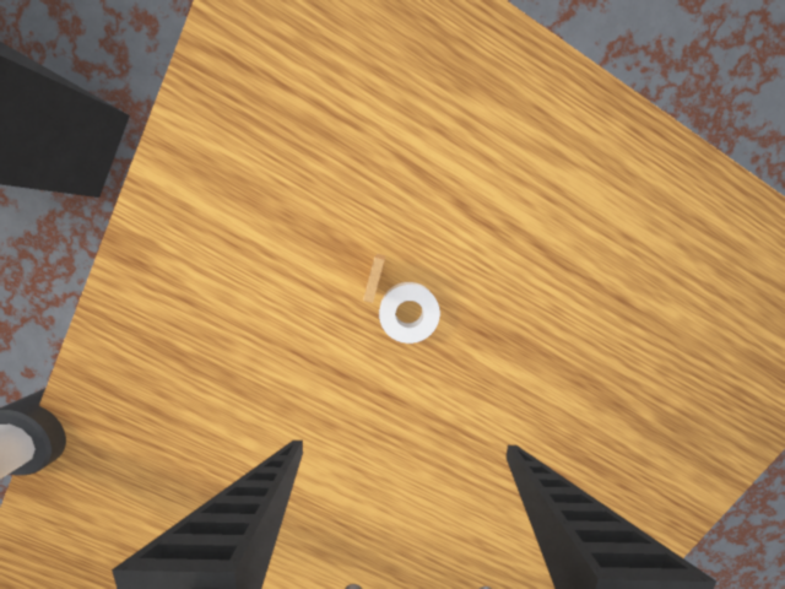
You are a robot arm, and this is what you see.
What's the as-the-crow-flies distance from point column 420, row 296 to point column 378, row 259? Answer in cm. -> 8 centimeters
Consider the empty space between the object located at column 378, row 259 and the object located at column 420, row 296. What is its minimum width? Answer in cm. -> 1 centimeter
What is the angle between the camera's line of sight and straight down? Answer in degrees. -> 11°
